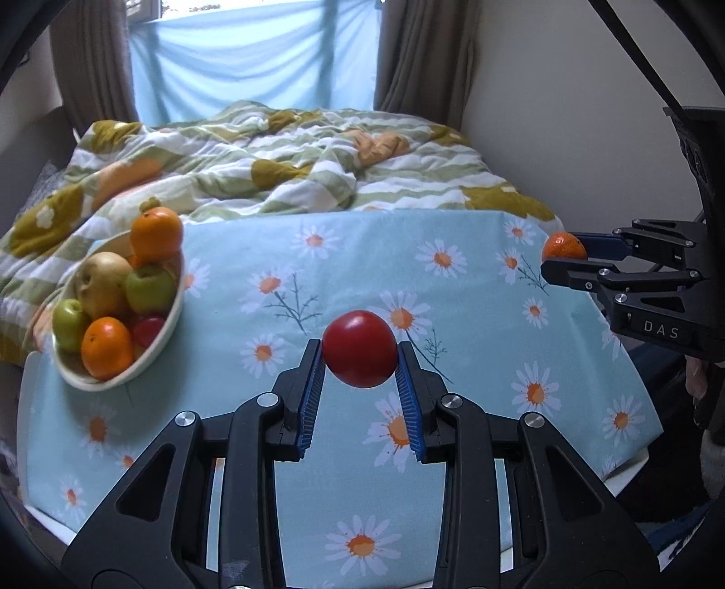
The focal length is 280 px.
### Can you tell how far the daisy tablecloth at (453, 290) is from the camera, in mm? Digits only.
283

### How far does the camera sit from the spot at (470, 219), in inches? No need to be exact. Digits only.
14

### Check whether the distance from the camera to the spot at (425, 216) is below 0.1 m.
No

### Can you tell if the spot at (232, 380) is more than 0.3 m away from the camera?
No

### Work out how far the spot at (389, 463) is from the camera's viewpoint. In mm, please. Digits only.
173

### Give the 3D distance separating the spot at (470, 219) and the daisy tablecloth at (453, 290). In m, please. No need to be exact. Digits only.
0.14

